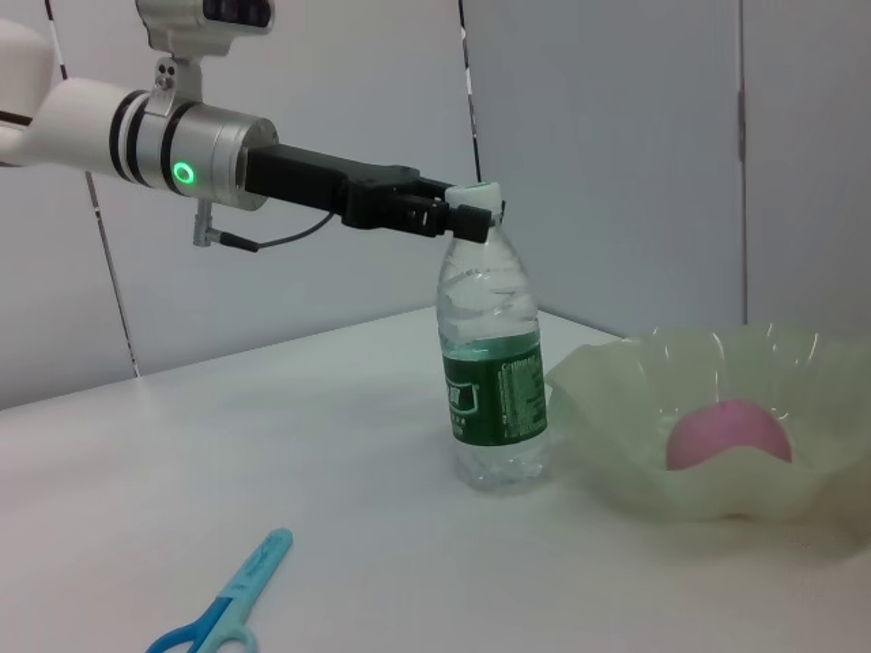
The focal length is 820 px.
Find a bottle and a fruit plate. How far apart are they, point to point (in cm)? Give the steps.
Bottle: pixel (487, 312), depth ≈ 47.0 cm
Fruit plate: pixel (621, 395), depth ≈ 54.6 cm
Offset across the image ≈ 10.7 cm
Depth offset = 54.6 - 47.0 = 7.6 cm
Total distance = √(offset across the image² + depth offset²) = √(10.7² + 7.6²) = 13.1 cm
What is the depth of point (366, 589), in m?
0.417
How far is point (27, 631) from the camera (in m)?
0.415
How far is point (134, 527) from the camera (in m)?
0.511
